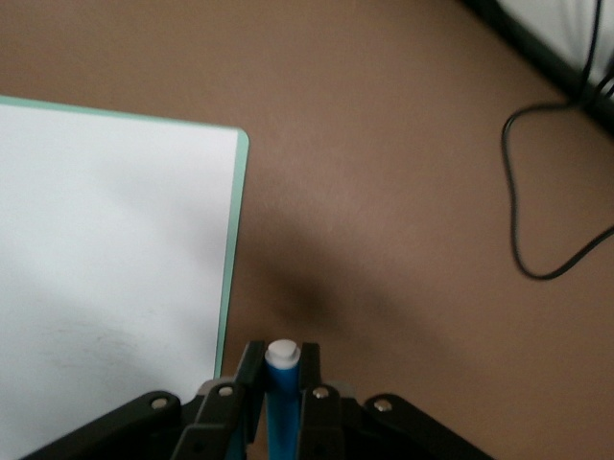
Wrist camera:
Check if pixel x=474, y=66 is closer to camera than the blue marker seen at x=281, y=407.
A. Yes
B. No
B.
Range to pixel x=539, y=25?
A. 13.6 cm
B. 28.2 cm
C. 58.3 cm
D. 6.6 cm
B.
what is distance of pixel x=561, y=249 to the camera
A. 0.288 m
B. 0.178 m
A.
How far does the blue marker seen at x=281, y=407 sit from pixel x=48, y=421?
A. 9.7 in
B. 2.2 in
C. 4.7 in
A.
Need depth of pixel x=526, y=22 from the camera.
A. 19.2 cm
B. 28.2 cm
B.
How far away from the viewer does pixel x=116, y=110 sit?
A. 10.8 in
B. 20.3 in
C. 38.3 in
A.
